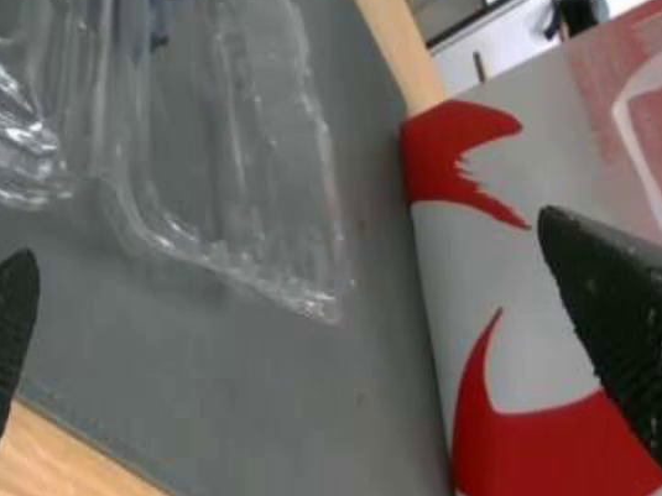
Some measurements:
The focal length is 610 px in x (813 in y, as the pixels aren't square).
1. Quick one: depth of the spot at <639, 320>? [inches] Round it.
4 in
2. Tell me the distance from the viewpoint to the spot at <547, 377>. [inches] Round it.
16 in
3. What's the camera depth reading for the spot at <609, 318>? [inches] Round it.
4 in
